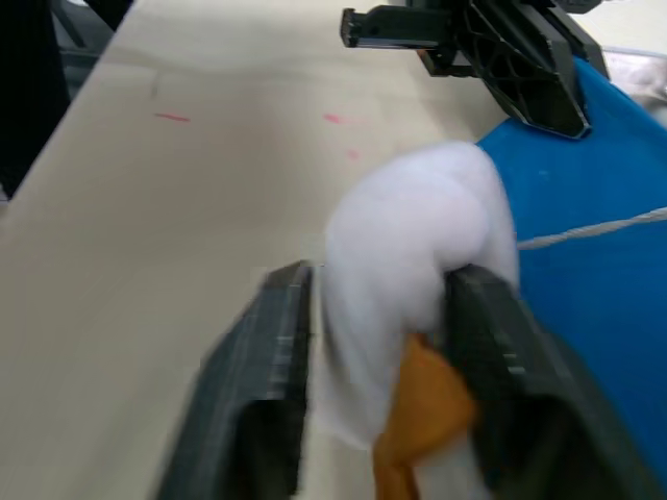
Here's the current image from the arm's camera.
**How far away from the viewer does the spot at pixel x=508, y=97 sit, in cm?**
~14.6 centimeters

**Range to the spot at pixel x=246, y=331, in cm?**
~6.8 centimeters

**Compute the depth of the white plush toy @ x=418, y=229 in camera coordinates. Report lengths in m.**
~0.078 meters

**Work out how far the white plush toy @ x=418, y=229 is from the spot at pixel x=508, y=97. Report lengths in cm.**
~9.7 centimeters

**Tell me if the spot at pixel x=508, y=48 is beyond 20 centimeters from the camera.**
no

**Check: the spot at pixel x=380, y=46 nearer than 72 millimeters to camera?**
no

